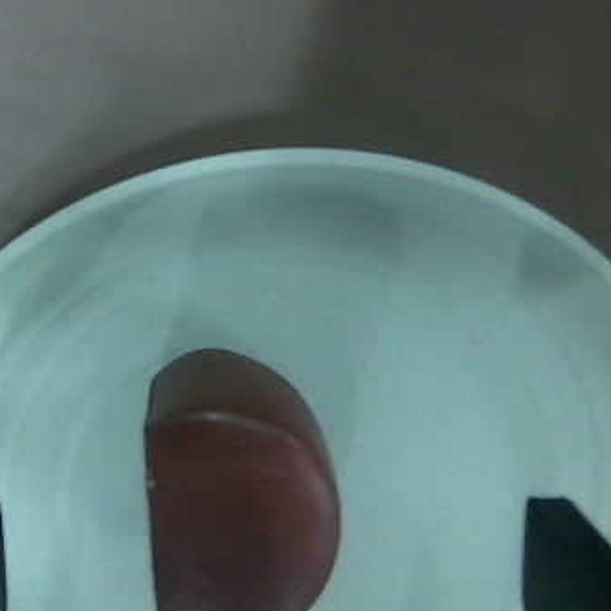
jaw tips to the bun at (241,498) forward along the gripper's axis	1.5 cm.
